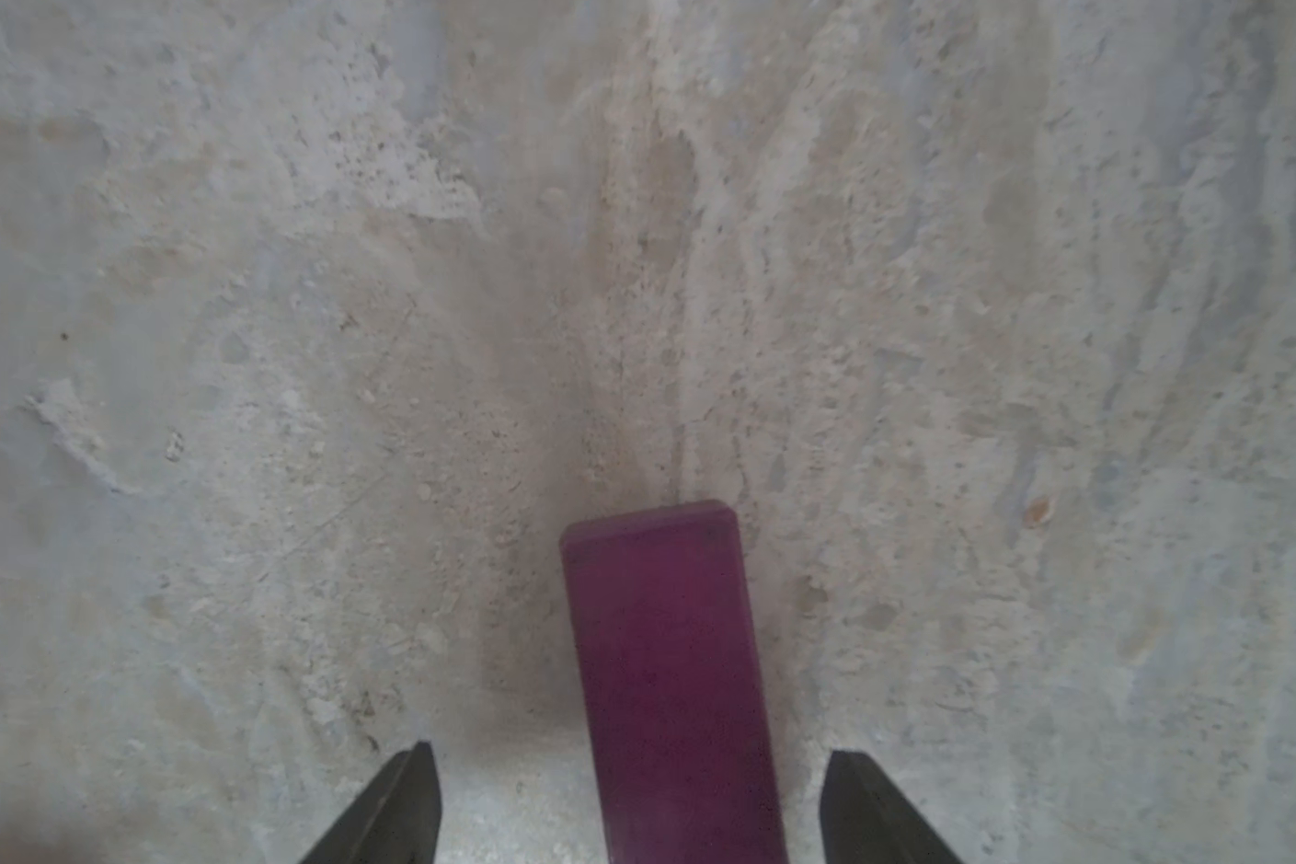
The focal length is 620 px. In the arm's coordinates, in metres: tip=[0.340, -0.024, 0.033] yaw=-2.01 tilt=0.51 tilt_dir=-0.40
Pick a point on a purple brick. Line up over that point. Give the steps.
Purple brick: at (674, 701)
Where the gripper would land: (636, 764)
Offset right in the picture: about 0.006 m
Offset up in the picture: about 0.009 m
Picture right, in the arm's axes = (cos(yaw), sin(yaw)) = (cos(-2.01), sin(-2.01)) = (-0.425, -0.905)
Picture up, in the arm's axes = (-sin(yaw), cos(yaw)) = (0.905, -0.425)
Move = offset right * picture right + offset up * picture up = 0.006 * (-0.425, -0.905) + 0.009 * (0.905, -0.425) = (0.006, -0.009) m
Target = tip + move = (0.340, -0.024) + (0.006, -0.009) = (0.346, -0.033) m
Distance to move = sqrt(0.006^2 + (-0.009)^2) = 0.011 m
Lined up before the move (within 0.02 m)? 0.011 < 0.02, so yes
